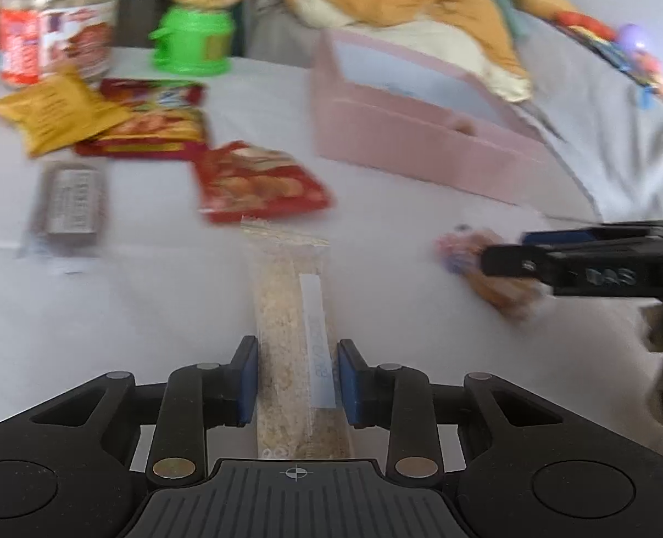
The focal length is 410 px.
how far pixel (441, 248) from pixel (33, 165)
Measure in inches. 10.9 inches.
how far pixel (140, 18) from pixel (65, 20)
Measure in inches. 98.6 inches.
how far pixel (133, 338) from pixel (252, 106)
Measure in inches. 10.0 inches.
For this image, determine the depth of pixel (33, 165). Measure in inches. 8.1 inches.
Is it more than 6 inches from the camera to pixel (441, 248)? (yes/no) Yes.
